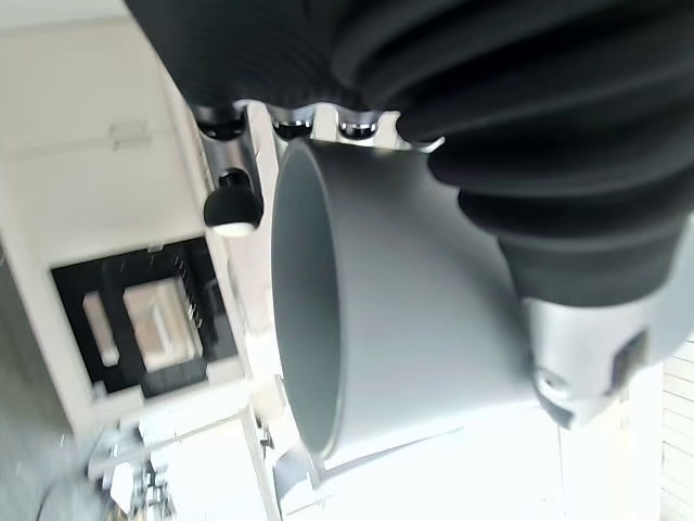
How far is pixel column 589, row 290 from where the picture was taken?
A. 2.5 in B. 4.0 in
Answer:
A. 2.5 in
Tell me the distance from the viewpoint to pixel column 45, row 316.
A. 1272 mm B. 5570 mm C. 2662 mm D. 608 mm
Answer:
A. 1272 mm
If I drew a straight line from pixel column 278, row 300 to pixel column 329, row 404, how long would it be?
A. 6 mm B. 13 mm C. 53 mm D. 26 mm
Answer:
C. 53 mm
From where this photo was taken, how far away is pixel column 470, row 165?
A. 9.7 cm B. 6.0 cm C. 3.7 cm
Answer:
B. 6.0 cm
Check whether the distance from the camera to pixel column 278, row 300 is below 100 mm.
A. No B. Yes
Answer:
A. No
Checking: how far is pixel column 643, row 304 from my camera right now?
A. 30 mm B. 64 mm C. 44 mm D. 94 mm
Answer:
B. 64 mm
